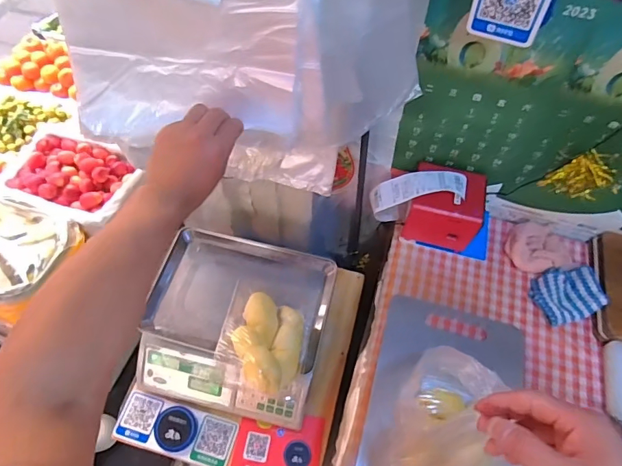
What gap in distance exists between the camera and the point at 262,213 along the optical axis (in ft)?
3.091

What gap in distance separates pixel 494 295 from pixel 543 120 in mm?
312

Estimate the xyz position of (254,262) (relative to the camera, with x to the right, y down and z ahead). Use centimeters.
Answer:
(-11.5, 6.1, 87.6)

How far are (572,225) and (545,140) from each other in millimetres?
217

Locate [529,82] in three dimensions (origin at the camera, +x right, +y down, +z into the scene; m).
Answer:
(0.331, -0.228, 0.660)

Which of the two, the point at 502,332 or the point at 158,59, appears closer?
the point at 158,59

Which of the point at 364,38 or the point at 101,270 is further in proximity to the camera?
the point at 364,38

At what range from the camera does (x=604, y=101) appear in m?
0.654

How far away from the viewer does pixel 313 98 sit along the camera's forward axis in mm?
503

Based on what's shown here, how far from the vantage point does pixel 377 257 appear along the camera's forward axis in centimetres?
96.0

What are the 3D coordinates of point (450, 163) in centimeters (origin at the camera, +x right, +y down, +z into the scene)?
(25.9, -13.0, 81.0)

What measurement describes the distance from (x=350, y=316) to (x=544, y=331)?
368mm

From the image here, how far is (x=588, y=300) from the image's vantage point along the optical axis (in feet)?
2.490

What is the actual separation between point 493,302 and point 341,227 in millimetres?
421

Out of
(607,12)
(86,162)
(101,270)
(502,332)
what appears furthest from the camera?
(86,162)

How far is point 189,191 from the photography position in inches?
17.90

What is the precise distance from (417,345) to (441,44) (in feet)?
1.596

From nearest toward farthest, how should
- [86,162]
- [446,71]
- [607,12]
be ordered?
[607,12]
[446,71]
[86,162]

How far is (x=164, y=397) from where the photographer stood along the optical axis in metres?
0.838

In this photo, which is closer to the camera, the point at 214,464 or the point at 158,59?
the point at 158,59

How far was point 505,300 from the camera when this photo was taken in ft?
2.594

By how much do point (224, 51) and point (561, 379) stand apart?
0.721 m

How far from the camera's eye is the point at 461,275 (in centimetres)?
81.6
